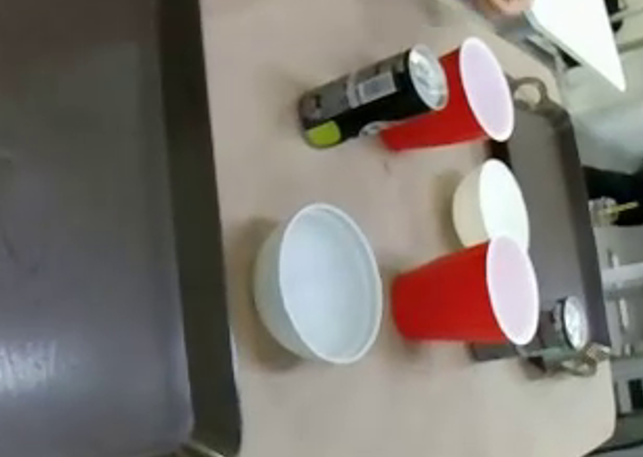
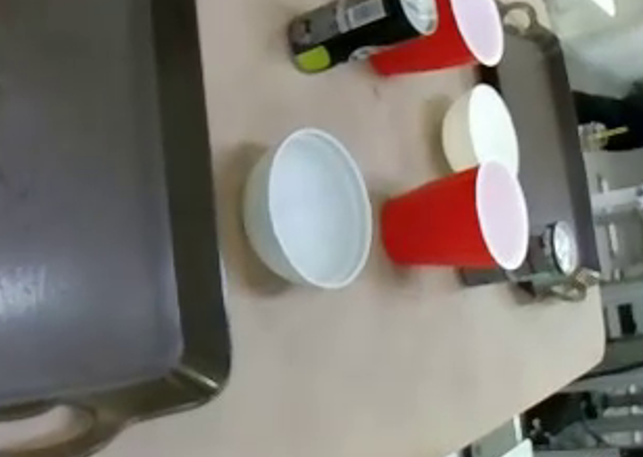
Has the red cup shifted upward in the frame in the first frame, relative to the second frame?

No.

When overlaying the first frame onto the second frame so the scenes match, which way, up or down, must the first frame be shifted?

Up.

